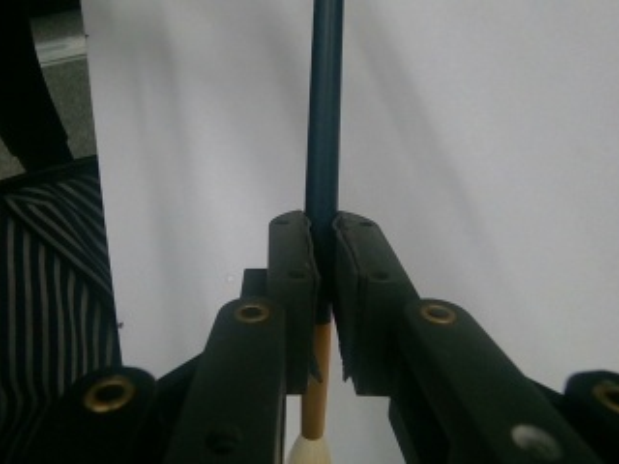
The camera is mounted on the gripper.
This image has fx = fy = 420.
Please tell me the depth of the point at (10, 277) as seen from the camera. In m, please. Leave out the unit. 0.253
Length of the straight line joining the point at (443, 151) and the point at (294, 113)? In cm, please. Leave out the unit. 8.4
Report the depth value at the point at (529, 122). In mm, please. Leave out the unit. 242
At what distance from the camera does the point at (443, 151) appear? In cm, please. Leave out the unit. 23.1
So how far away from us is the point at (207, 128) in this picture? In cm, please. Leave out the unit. 23.2
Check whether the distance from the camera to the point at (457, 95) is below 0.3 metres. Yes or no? Yes.
